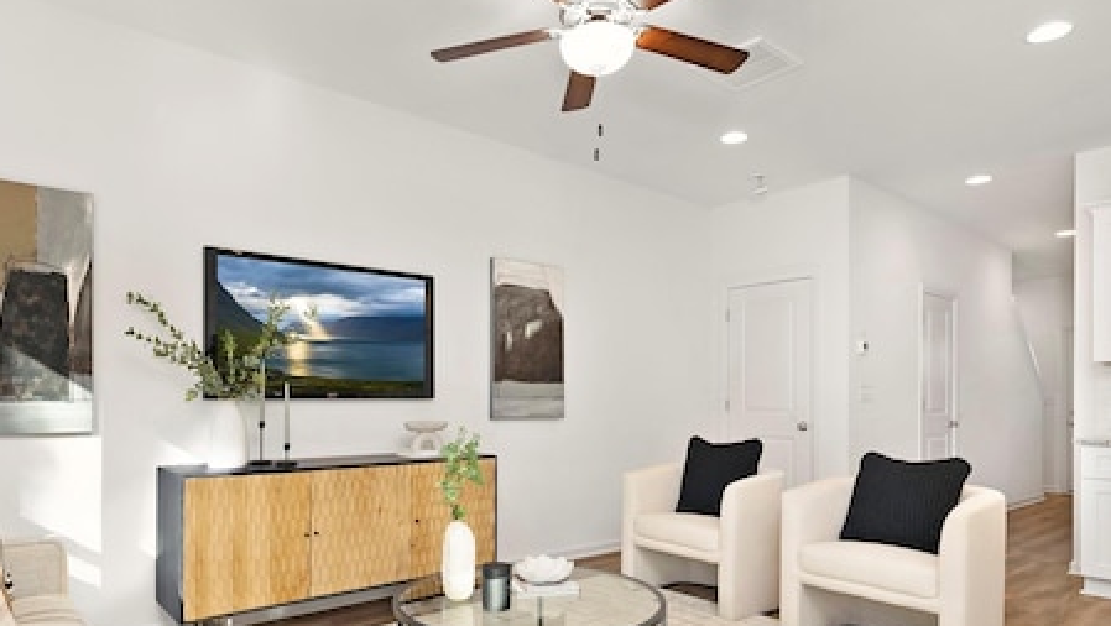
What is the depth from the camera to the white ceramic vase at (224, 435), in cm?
331.1
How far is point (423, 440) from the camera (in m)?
4.023
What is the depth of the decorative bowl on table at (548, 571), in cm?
254.9
